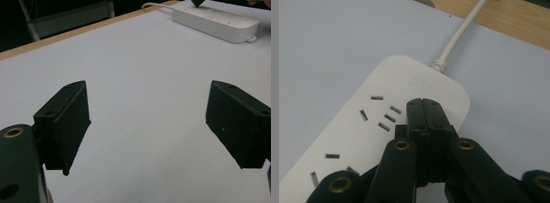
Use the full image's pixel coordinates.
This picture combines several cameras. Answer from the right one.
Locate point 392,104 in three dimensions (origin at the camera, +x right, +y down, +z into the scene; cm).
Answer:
(-1.4, 0.2, 11.6)

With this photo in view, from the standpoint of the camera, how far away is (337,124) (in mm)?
107

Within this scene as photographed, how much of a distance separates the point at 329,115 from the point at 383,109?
2.10 inches

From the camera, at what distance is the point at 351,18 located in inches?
7.35

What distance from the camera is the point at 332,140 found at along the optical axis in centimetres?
10.2

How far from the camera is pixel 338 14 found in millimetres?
187

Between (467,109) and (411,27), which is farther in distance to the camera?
(411,27)

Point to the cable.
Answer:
(463, 28)

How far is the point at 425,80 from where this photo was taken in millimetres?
127

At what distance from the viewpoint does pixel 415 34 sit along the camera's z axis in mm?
187

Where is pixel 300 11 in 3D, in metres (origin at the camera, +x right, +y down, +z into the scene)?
(-0.116, -0.092, 0.184)

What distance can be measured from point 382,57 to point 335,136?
0.09 m

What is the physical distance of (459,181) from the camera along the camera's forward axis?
6.4 centimetres

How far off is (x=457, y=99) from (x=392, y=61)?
0.05 meters

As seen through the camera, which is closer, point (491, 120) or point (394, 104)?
point (394, 104)

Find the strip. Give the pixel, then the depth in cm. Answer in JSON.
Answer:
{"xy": [365, 129], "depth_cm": 10.7}

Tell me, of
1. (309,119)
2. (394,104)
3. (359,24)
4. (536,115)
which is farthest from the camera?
(359,24)

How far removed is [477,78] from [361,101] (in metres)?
0.11

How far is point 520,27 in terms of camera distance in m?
0.24
